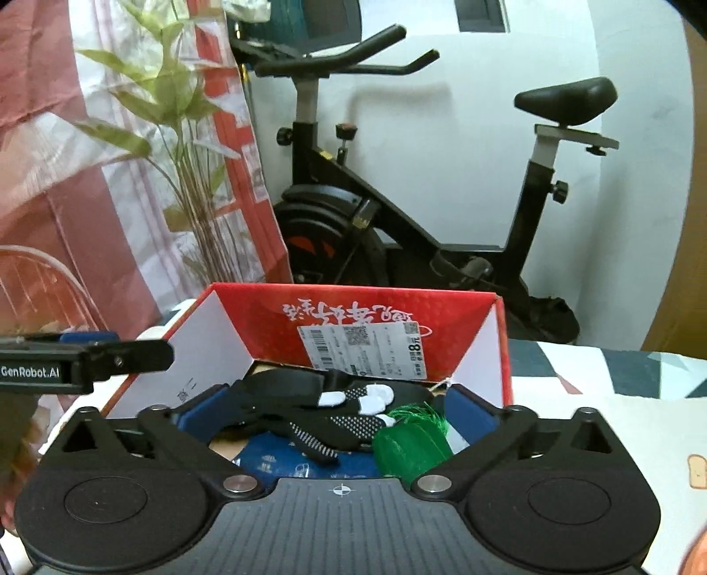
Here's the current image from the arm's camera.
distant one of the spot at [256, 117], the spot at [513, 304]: The spot at [256, 117].
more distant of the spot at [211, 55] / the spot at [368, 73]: The spot at [368, 73].
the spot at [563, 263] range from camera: 91 cm.
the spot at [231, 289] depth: 35 cm.
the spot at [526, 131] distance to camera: 73 cm.
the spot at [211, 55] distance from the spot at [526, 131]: 83 cm.
